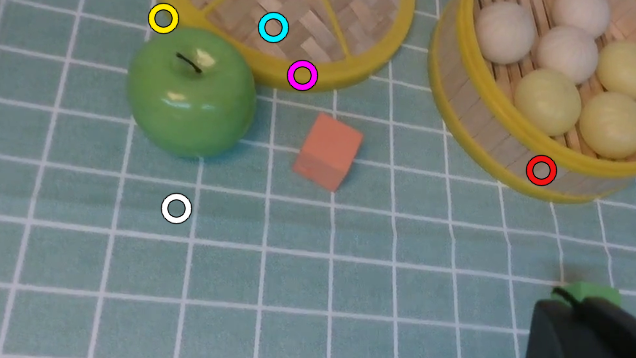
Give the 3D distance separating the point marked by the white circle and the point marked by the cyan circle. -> 160 mm
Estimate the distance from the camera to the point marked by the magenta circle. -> 454 mm
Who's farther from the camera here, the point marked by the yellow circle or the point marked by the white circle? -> The point marked by the yellow circle
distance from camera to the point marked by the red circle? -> 452 mm
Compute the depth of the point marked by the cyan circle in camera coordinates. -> 459 mm
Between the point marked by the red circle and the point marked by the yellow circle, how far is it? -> 313 mm
